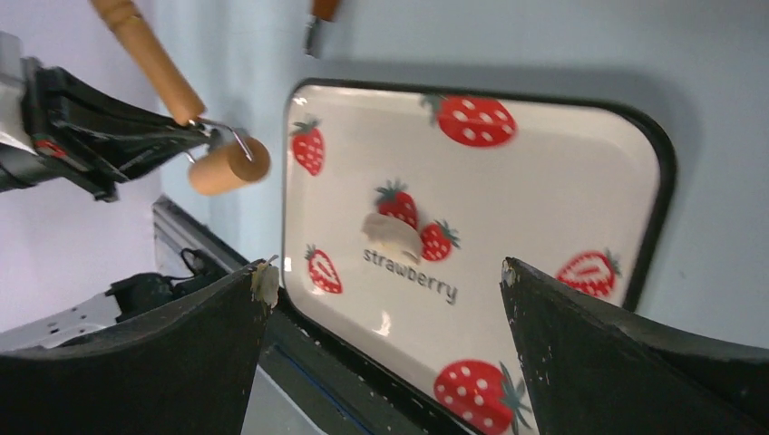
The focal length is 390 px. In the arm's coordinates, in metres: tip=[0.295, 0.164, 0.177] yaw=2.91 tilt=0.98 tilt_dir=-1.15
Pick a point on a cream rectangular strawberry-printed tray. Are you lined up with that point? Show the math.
Cream rectangular strawberry-printed tray: at (503, 177)
Going straight down, the gripper lands at: (545, 216)
Error right in the picture: about -0.032 m
Error up in the picture: about 0.025 m
Picture right, in the arm's axes = (cos(yaw), sin(yaw)) = (cos(2.91), sin(2.91)) = (-0.973, 0.230)
Picture up, in the arm's axes = (-sin(yaw), cos(yaw)) = (-0.230, -0.973)
Move = error right * picture right + error up * picture up = -0.032 * (-0.973, 0.230) + 0.025 * (-0.230, -0.973) = (0.025, -0.032) m
Goal = tip + move = (0.295, 0.164) + (0.025, -0.032) = (0.320, 0.132) m
Distance to move = sqrt(0.025^2 + (-0.032)^2) = 0.041 m
Lined up (within 0.02 m)? 0.041 >= 0.02, so no
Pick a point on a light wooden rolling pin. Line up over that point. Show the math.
Light wooden rolling pin: at (222, 171)
Going straight down, the gripper lands at: (545, 216)
Error right in the picture: about -0.233 m
Error up in the picture: about 0.027 m
Picture right, in the arm's axes = (cos(yaw), sin(yaw)) = (cos(2.91), sin(2.91)) = (-0.973, 0.230)
Picture up, in the arm's axes = (-sin(yaw), cos(yaw)) = (-0.230, -0.973)
Move = error right * picture right + error up * picture up = -0.233 * (-0.973, 0.230) + 0.027 * (-0.230, -0.973) = (0.220, -0.080) m
Goal = tip + move = (0.295, 0.164) + (0.220, -0.080) = (0.515, 0.084) m
Distance to move = sqrt(0.220^2 + (-0.080)^2) = 0.234 m
Lined up before moving (within 0.02 m)? 0.234 >= 0.02, so no
